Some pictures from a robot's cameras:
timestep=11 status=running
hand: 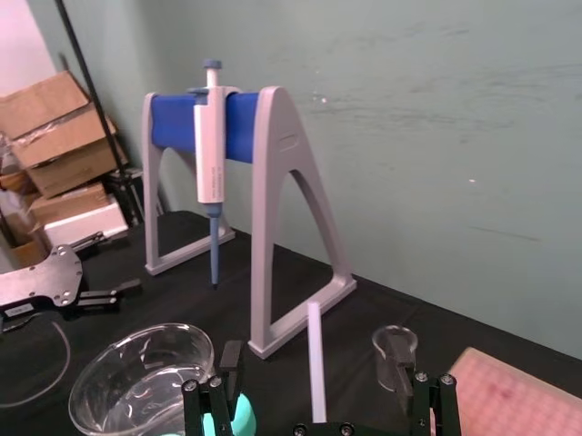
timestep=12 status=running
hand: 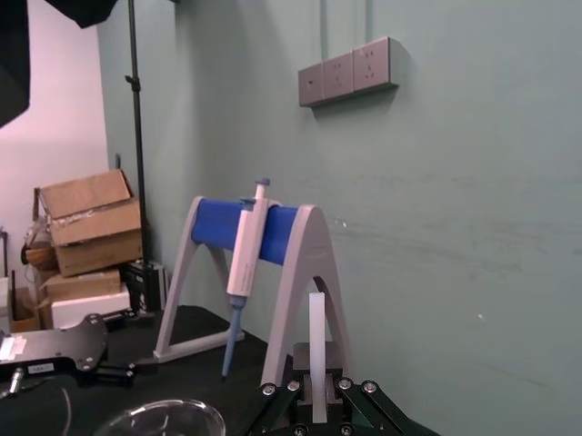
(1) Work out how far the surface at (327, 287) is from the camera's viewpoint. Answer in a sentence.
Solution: The surface at (327, 287) lies at roughly 0.419 meters from the camera.
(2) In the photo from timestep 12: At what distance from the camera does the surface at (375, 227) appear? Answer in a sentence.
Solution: The depth of the surface at (375, 227) is 0.784 meters.
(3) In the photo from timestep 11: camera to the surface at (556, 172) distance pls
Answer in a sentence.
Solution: Looking through the camera, the surface at (556, 172) is about 0.512 meters away.
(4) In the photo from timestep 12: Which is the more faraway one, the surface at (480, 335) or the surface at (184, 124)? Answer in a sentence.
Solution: Of the surface at (480, 335) and the surface at (184, 124), the one sitting further away is the surface at (184, 124).
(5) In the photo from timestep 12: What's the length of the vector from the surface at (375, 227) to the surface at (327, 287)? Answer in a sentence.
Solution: The distance from the surface at (375, 227) to the surface at (327, 287) is 0.396 meters.
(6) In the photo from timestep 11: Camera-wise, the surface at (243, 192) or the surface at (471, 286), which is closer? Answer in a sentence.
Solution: Between the surface at (471, 286) and the surface at (243, 192), the nearer to the camera turns out to be the surface at (471, 286).
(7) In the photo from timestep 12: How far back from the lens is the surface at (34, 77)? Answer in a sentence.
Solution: The scene depth at the surface at (34, 77) is 2.081 meters.
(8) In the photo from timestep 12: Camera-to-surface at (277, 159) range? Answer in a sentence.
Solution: The estimated depth of the surface at (277, 159) from the camera is 1.012 meters.
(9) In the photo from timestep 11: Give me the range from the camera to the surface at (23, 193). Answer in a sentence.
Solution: The z-distance from the camera to the surface at (23, 193) is 1.797 meters.
